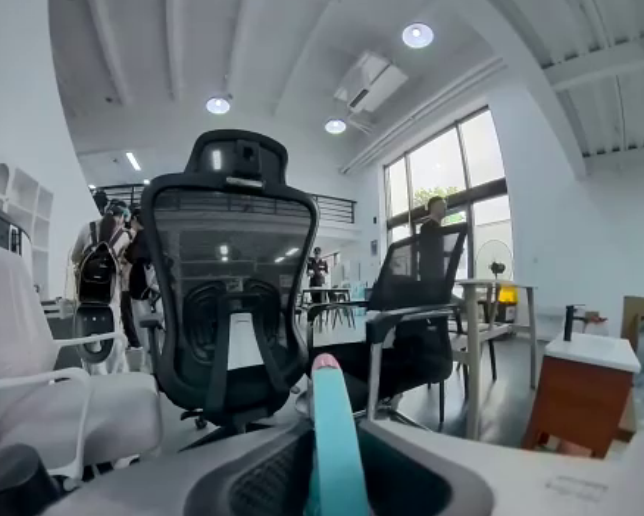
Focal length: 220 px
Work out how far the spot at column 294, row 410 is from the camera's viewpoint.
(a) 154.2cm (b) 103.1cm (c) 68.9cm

(b) 103.1cm

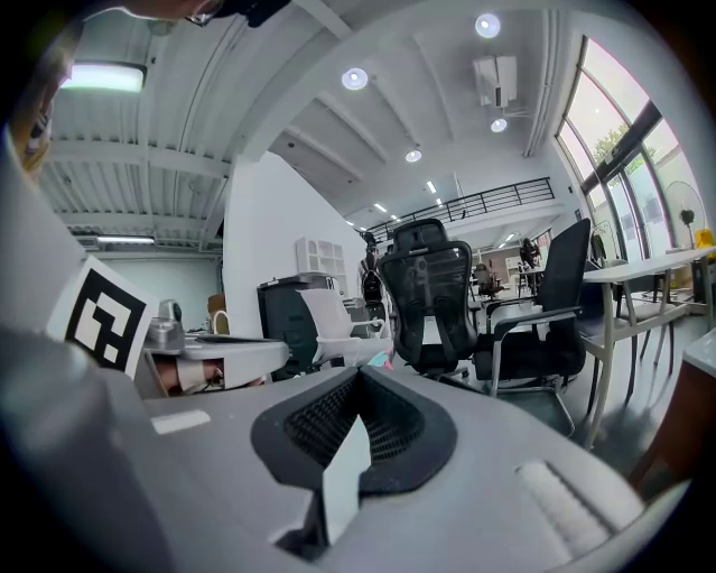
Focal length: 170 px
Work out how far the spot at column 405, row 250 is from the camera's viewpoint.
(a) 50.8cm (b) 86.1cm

(b) 86.1cm

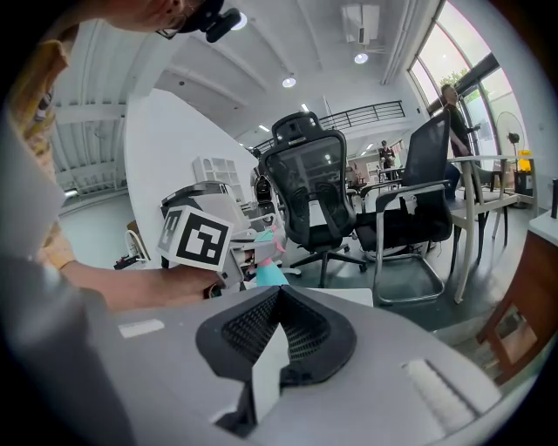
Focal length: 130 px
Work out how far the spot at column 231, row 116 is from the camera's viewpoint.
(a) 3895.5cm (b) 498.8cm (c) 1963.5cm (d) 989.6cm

(b) 498.8cm

